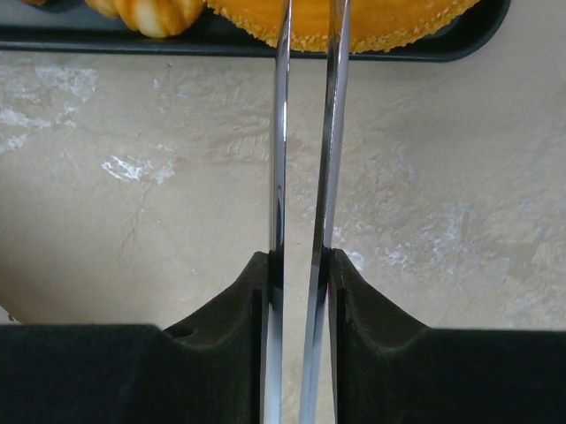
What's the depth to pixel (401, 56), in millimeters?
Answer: 215 mm.
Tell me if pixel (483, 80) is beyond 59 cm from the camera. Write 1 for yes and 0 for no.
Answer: 0
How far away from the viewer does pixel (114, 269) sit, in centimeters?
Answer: 26.5 cm, roughly.
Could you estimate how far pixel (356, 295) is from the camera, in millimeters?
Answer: Somewhere near 95 mm.
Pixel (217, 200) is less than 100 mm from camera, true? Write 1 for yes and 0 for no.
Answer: 0
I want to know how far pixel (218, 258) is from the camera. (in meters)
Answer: Maybe 0.264 m.
